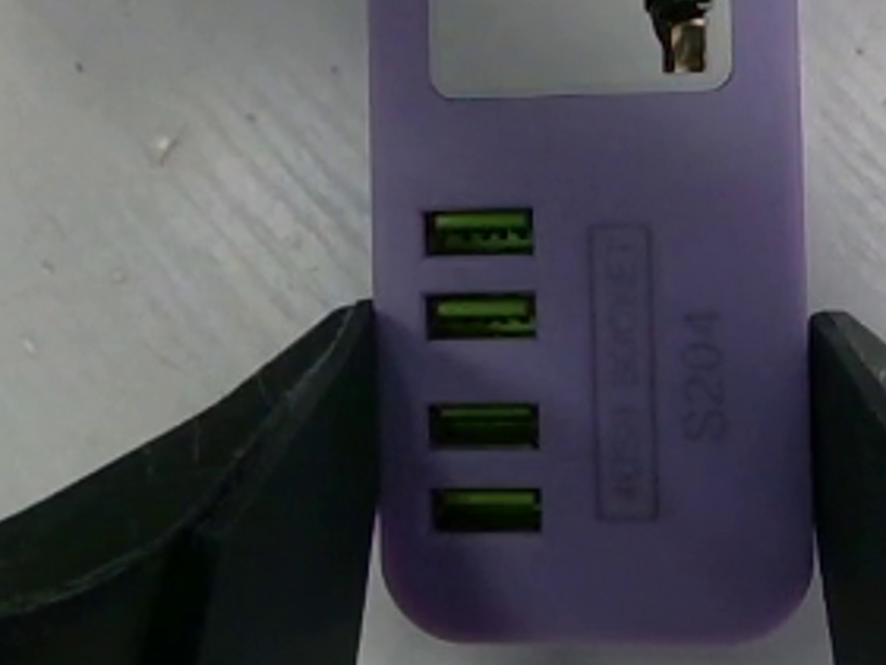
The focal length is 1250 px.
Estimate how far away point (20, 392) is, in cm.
17.7
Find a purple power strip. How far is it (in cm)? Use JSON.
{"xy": [663, 360], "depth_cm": 13.6}
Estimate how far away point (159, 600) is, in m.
0.07
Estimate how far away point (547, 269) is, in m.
0.14
